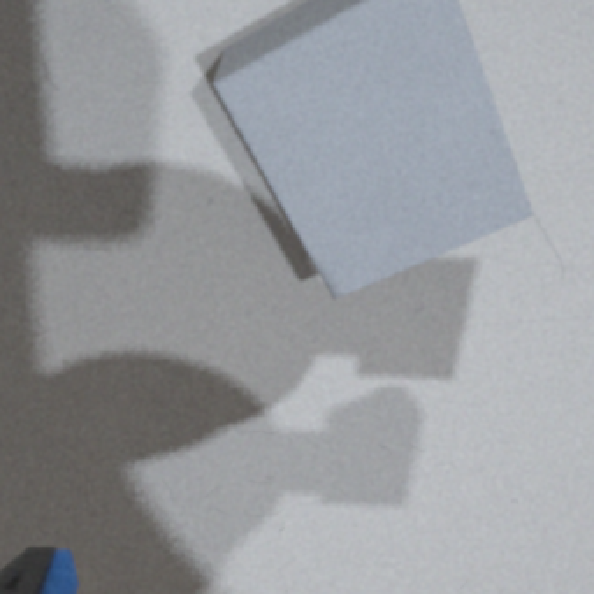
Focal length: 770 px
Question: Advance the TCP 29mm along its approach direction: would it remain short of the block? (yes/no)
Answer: Yes

